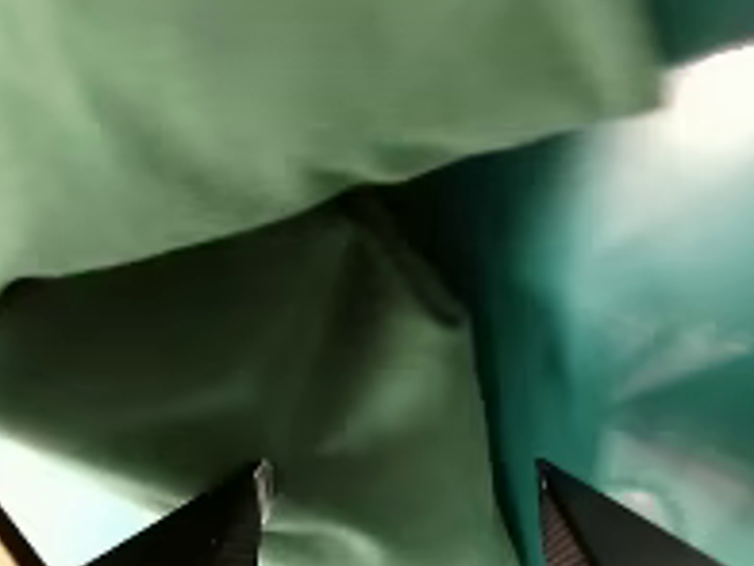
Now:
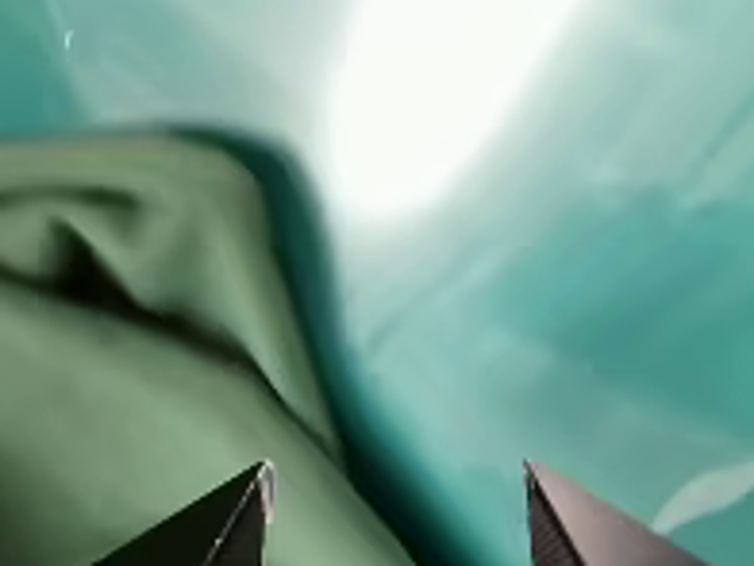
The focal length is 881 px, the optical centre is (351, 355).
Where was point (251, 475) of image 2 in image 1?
on the gripper
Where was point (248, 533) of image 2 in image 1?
on the gripper
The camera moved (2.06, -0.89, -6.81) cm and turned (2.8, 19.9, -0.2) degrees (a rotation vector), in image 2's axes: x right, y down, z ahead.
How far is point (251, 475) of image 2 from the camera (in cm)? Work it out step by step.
Same point in image 1: it moves with the camera, so can't triangulate
Estimated depth ≈ 16.1 cm
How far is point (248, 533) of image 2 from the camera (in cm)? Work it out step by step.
Same point in image 1: it moves with the camera, so can't triangulate
Estimated depth ≈ 15.1 cm
